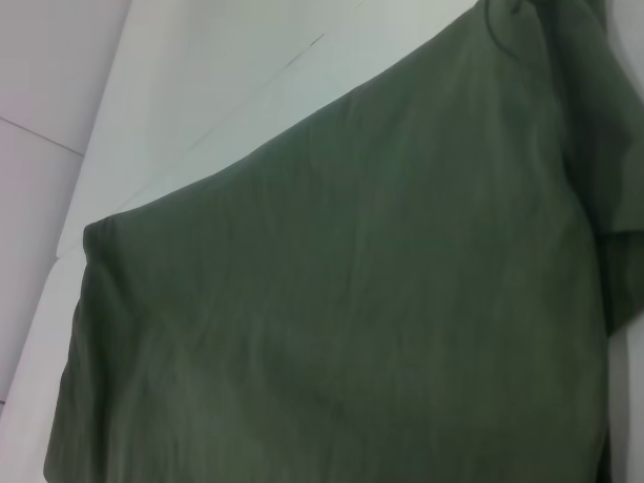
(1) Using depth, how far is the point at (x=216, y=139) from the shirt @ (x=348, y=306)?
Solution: ~30.1 cm.
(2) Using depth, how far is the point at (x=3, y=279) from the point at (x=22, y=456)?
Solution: ~30.3 cm.
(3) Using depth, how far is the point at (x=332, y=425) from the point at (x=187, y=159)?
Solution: ~38.6 cm.
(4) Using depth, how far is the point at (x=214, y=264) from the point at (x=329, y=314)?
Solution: ~15.3 cm.
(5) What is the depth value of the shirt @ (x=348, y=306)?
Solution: ~31.5 cm.
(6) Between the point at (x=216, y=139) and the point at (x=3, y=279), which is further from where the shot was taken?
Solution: The point at (x=3, y=279).
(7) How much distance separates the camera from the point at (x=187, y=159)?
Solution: ~61.4 cm.
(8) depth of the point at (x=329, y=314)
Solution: ~32.7 cm.
